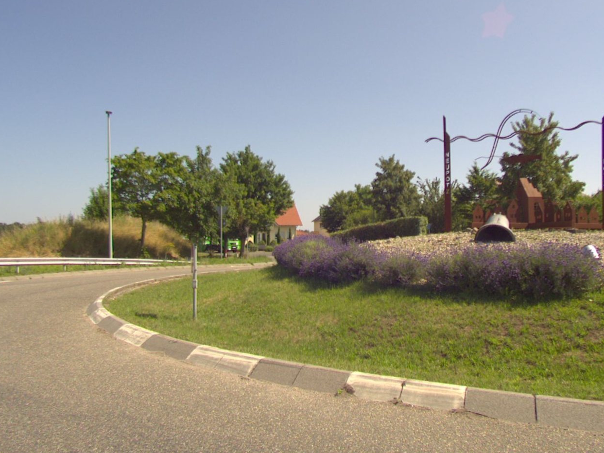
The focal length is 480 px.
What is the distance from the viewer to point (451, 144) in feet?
47.7

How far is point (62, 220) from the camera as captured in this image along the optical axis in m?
35.3

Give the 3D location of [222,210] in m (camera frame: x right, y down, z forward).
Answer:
(-5.98, -1.23, 37.24)

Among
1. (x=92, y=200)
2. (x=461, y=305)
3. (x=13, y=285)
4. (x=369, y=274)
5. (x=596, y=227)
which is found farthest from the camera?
(x=92, y=200)

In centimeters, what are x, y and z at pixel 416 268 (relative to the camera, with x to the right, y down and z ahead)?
(192, 69, 804)

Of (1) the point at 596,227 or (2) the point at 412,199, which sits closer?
(1) the point at 596,227

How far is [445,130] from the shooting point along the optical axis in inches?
578

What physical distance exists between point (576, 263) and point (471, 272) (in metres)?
1.46

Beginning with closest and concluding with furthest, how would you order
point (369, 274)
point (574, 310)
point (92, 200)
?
point (574, 310) → point (369, 274) → point (92, 200)

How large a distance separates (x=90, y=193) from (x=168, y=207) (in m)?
22.7

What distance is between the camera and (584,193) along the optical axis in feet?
120

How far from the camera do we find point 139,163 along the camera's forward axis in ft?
104

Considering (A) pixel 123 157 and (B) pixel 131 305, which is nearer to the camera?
(B) pixel 131 305

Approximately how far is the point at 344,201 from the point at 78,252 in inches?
1598

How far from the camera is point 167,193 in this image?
32.4 metres

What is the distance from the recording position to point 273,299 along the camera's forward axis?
9154 millimetres

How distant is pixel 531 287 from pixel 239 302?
525 centimetres

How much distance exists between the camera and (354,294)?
8559 mm

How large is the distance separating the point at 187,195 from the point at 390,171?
88.9 ft

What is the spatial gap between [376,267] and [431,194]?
38290 millimetres

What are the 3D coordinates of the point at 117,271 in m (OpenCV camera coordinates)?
(-8.98, 2.15, 24.10)

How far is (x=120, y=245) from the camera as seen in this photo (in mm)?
35980

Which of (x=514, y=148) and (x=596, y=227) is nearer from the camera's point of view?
(x=596, y=227)
